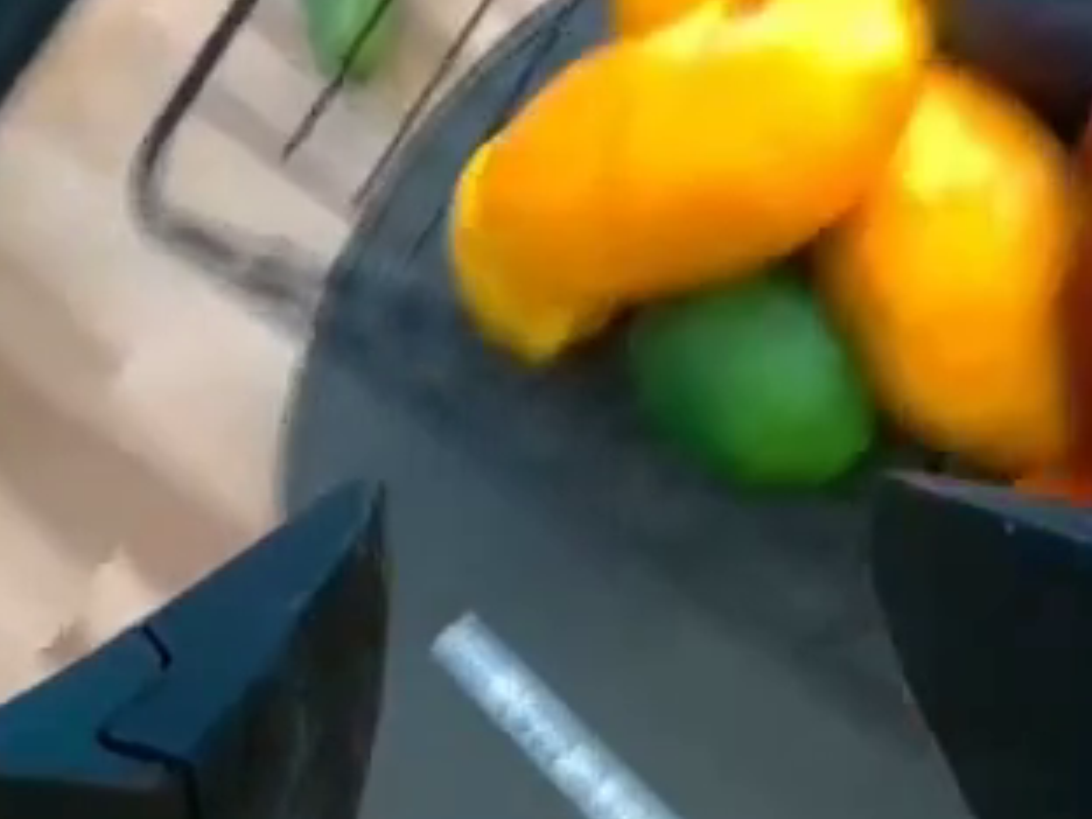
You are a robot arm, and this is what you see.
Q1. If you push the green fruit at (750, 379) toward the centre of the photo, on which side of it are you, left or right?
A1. right

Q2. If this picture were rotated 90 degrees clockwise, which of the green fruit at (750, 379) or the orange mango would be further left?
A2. the green fruit

